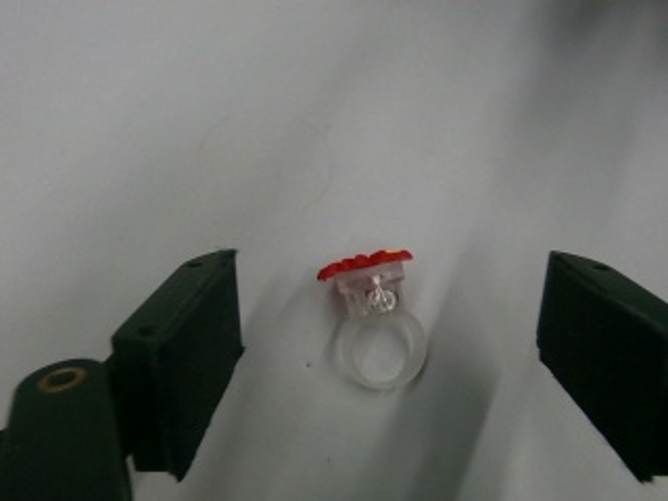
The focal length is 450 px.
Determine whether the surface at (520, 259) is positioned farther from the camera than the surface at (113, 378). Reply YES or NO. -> YES
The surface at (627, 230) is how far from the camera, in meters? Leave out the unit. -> 0.14
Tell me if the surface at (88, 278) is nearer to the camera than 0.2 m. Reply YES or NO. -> YES
